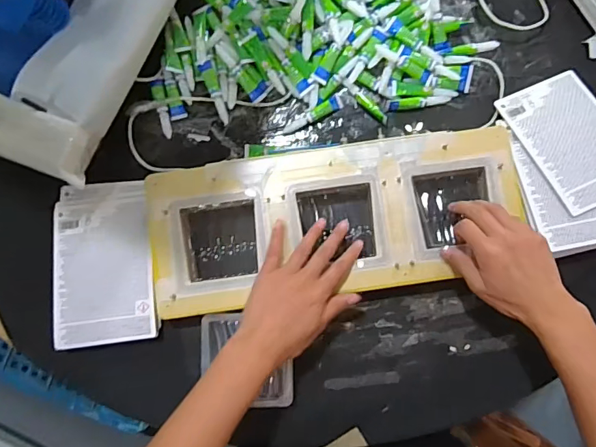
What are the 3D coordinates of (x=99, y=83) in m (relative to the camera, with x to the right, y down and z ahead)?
(-0.219, -0.155, 0.517)

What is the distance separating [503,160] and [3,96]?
0.551 metres

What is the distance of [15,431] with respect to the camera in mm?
811

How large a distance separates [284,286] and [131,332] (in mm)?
197

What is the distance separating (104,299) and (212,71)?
0.303 m

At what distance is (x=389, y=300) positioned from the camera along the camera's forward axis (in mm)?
533

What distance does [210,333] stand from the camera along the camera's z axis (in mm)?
525

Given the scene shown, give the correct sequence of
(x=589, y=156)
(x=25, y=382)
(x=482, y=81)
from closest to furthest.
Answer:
1. (x=589, y=156)
2. (x=482, y=81)
3. (x=25, y=382)

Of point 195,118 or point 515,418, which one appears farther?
point 515,418

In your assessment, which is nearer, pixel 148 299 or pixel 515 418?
pixel 148 299

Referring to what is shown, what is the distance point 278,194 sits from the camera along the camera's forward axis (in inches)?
20.39

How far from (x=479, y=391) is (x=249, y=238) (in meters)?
0.327

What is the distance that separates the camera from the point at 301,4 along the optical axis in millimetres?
535

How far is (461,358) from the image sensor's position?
20.56 inches

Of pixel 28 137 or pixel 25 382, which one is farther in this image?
pixel 25 382

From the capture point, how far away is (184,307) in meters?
0.517

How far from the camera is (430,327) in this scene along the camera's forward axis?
52.6 centimetres

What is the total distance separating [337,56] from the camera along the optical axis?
54.3 centimetres

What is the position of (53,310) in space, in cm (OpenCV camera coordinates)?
(-28.1, 10.0, 54.1)

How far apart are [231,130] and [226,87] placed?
0.053m

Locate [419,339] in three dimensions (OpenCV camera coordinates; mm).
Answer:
(145, 139, 525)

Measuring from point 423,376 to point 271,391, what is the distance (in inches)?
6.99

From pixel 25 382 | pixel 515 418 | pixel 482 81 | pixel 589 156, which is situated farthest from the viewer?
pixel 515 418
